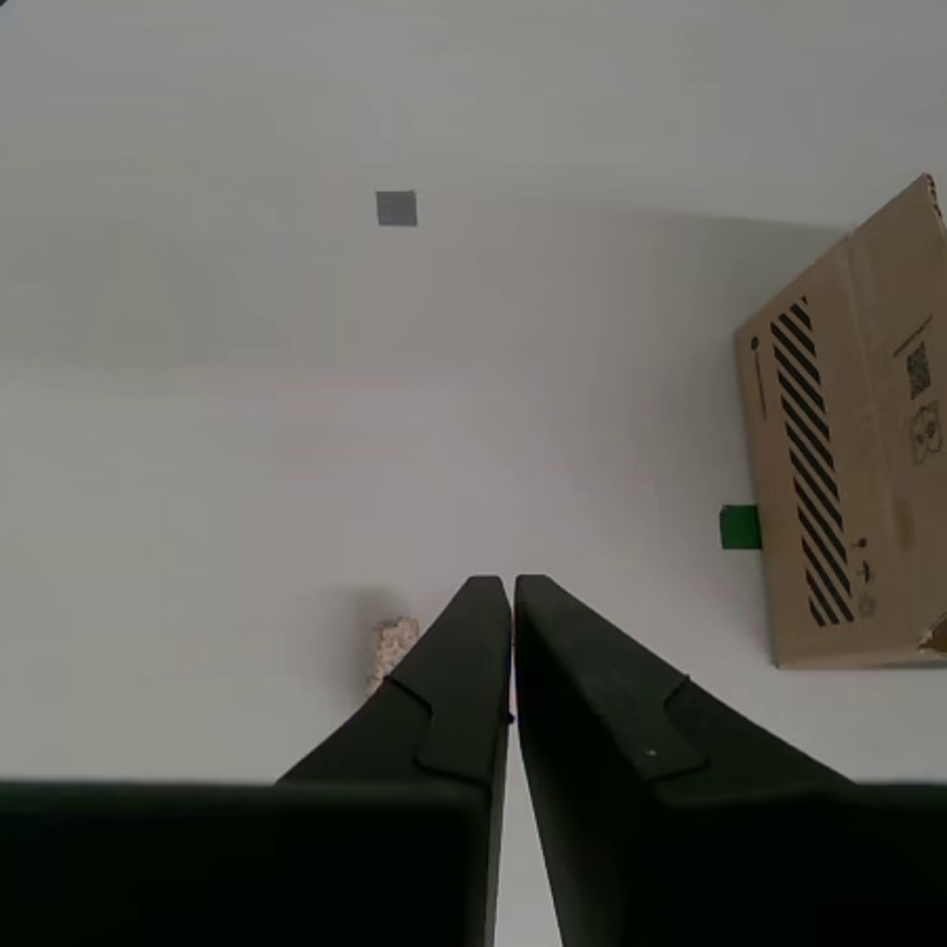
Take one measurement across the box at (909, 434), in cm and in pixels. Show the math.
Real span: about 20.0 cm
Opposite edges: (909, 188), (909, 661)
Span in the image = 661 - 188 = 473 px
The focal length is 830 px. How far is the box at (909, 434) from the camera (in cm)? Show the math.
Distance = focal length * real span / span in the image = 830 * 20.0 / 473 = 35.1 cm
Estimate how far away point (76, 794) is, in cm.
3.5
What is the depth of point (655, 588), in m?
0.435
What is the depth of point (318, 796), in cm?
3.5
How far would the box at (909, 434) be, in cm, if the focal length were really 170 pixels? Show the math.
Distance = focal length * real span / span in the image = 170 * 20.0 / 473 = 7.2 cm
